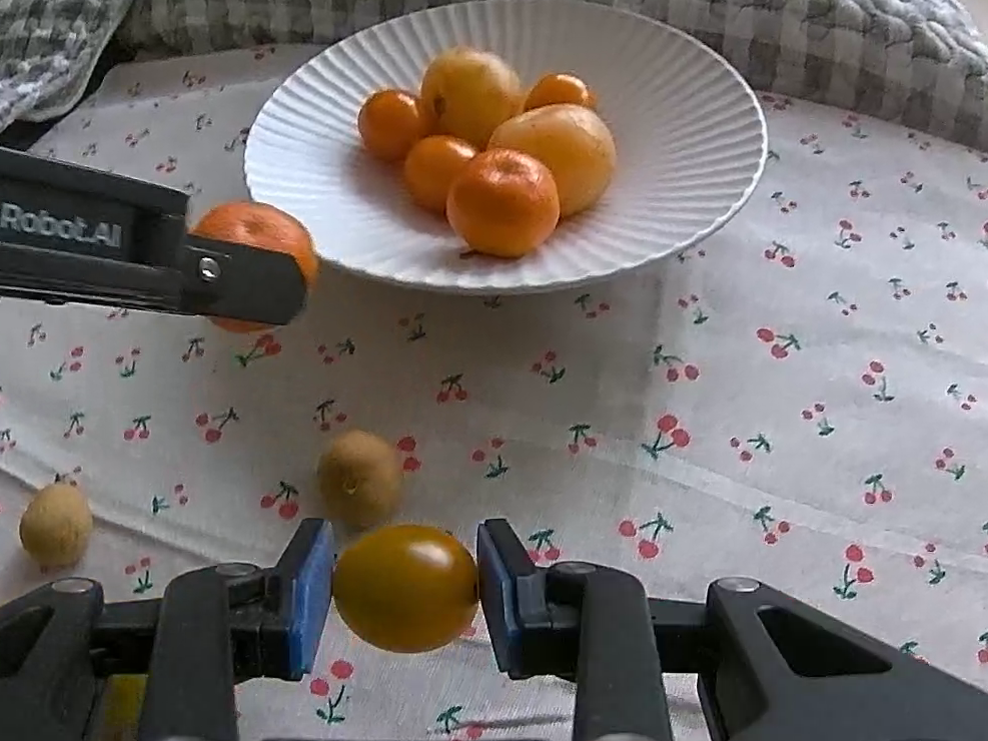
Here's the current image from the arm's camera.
### Is the x-value of the yellow-green fruit at column 56, row 527 larger than that of the mandarin at column 501, row 197 in the image?
no

### With columns numbered from the right edge, is the column shift that would bring the white plate at column 685, row 120 to the centre positive or negative?
positive

### To blur out the part of the white plate at column 685, row 120 for privacy, which half of the image should I blur, left or right?
right

### If a divider were set up midway between the mandarin at column 501, row 197 and the yellow-green fruit at column 56, row 527, which compartment would the mandarin at column 501, row 197 end up in, from the camera's view: right or left?
right

